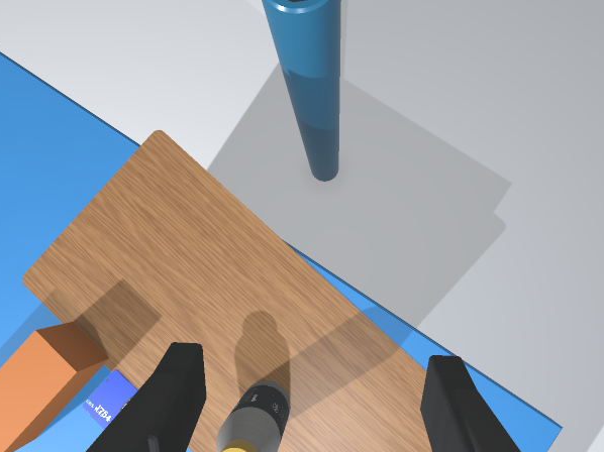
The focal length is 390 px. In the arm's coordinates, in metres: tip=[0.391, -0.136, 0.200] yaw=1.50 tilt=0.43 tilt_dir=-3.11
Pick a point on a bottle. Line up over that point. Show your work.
Bottle: at (252, 434)
Going straight down, the gripper lands at: (331, 293)
Error right in the picture ≈ -0.055 m
Error up in the picture ≈ -0.103 m
Picture right, in the arm's axes = (cos(yaw), sin(yaw)) = (cos(1.50), sin(1.50)) = (0.071, 0.997)
Picture up, in the arm's axes = (-sin(yaw), cos(yaw)) = (-0.997, 0.071)
Move = error right × picture right + error up × picture up = -0.055 × (0.071, 0.997) + (-0.103) × (-0.997, 0.071) = (0.099, -0.062) m
New position = tip + move = (0.391, -0.136) + (0.099, -0.062) = (0.490, -0.198) m
Length of the move = √(0.099² + (-0.062)²) = 0.117 m
Lined up already (within 0.02 m)? 0.117 ≥ 0.02, so no
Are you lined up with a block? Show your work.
Block: at (40, 383)
Going straight down, the gripper lands at: (331, 293)
Error right in the picture ≈ -0.265 m
Error up in the picture ≈ -0.094 m
Picture right, in the arm's axes = (cos(yaw), sin(yaw)) = (cos(1.50), sin(1.50)) = (0.071, 0.997)
Picture up, in the arm's axes = (-sin(yaw), cos(yaw)) = (-0.997, 0.071)
Move = error right × picture right + error up × picture up = -0.265 × (0.071, 0.997) + (-0.094) × (-0.997, 0.071) = (0.075, -0.271) m
New position = tip + move = (0.391, -0.136) + (0.075, -0.271) = (0.466, -0.407) m
Length of the move = √(0.075² + (-0.271)²) = 0.281 m
Lined up (within 0.02 m)? 0.281 ≥ 0.02, so no
